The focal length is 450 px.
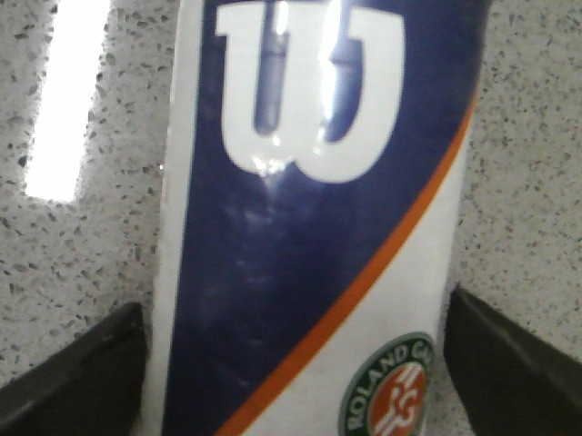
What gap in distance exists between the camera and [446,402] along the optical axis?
0.592 feet

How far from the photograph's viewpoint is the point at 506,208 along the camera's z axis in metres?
0.176

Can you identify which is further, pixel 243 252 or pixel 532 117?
pixel 532 117

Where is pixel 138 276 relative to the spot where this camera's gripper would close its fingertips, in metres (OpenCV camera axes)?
(-0.050, -0.010, 0.026)

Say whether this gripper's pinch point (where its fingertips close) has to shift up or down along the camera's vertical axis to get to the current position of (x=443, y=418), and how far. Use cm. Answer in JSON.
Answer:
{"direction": "down", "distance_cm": 5.3}

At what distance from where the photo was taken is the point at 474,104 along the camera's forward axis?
0.086 meters

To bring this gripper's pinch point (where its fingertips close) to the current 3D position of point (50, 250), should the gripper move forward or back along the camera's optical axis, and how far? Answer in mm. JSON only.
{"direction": "forward", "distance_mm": 18}

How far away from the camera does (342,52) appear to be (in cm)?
7.2

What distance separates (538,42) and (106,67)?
0.155m

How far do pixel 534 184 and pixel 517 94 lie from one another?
0.036 meters

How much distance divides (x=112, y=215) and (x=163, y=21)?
0.061m

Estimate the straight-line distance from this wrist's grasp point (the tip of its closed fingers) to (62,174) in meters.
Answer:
0.083

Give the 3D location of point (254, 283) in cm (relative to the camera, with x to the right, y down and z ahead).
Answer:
(-0.6, 1.3, 7.6)

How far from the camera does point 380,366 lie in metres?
0.083

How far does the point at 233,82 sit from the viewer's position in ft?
0.241

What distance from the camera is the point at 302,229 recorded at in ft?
0.246

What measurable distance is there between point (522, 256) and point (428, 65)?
0.437 ft

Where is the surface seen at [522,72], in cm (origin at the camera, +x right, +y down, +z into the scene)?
(8.8, -5.1, 17.1)

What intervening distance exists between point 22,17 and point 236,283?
4.14 inches

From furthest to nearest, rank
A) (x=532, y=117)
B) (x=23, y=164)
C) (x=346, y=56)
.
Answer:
(x=532, y=117)
(x=23, y=164)
(x=346, y=56)

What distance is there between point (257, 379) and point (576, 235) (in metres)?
0.166

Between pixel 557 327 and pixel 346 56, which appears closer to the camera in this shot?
pixel 346 56

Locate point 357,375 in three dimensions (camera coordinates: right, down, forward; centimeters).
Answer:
(1.3, 3.1, 8.2)

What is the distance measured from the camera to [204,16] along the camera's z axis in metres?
0.075

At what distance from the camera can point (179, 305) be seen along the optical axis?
0.082 m

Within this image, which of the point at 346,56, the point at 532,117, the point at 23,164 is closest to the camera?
the point at 346,56

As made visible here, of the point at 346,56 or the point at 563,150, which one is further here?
the point at 563,150
